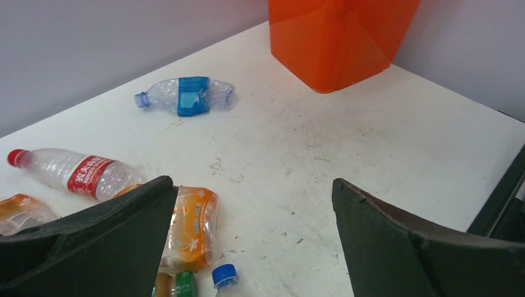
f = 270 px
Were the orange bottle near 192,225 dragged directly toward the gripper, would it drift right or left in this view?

Right

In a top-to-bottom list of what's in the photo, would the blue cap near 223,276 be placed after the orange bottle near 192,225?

Yes

